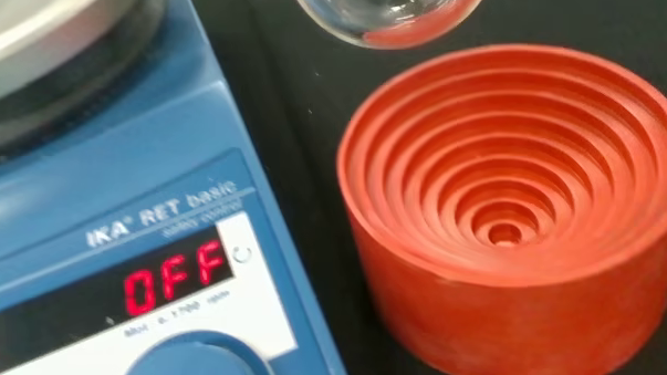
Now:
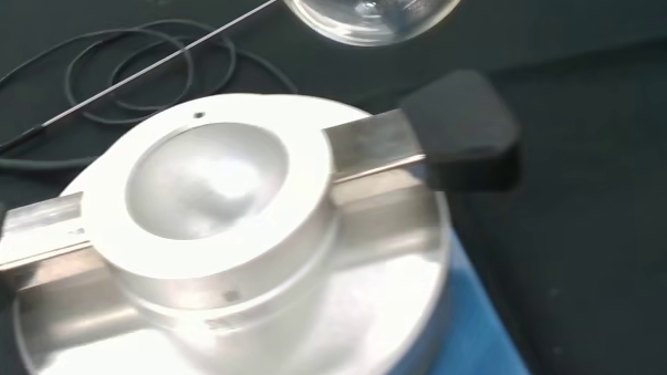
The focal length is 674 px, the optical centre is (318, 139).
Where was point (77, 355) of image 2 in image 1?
out of view
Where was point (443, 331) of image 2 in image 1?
[147, 41]
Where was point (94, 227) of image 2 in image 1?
out of view
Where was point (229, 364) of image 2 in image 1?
out of view
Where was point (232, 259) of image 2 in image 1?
out of view
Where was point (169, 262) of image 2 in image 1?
out of view
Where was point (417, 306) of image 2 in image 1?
out of view
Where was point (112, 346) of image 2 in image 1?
out of view
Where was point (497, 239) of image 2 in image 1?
[275, 46]
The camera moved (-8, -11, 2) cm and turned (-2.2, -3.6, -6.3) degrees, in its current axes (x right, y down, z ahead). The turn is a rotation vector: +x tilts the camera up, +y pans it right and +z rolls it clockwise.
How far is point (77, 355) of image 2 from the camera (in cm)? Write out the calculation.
In image 1: out of view, so can't triangulate
Depth by eye ≈ 20.0 cm
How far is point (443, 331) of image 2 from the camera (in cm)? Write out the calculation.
In image 1: (147, 41)
Lens distortion: small
Without the rotation = (147, 41) rotated by (2.2, 3.6, 6.3) degrees = (203, 0)
Parallax in y = 0 - 331 = -331 px
Pixels from centre = 0 - 139 = -139 px
Depth = (focal length · move down - pixels from centre · move ahead) / parallax = (674 · (-11) - (-139) · 2) / (-331) = (-7414 - (-278)) / (-331) = -7136 / (-331) = 21.6 cm
